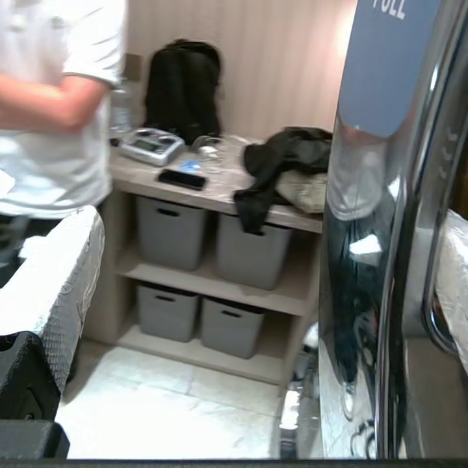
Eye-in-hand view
Suppose a robot must pull the white shirt at (26, 43), not push it, so it lines up with the image centre. Which side of the white shirt at (26, 43) should the gripper hold, left or right?

right

Suppose a robot drags the white shirt at (26, 43) a little to the left. Relative to the image, is that away from the centre or toward the centre?

away from the centre

